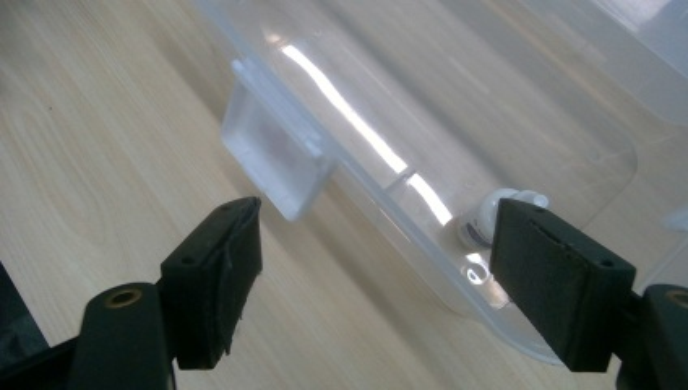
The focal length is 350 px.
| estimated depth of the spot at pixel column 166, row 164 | 0.256 metres. |
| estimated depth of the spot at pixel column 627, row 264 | 0.066 metres. |
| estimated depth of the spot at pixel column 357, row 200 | 0.243 metres. |
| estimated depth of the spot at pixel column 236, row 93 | 0.175 metres. |
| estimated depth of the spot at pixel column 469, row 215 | 0.213 metres. |
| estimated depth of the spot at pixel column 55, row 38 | 0.285 metres. |
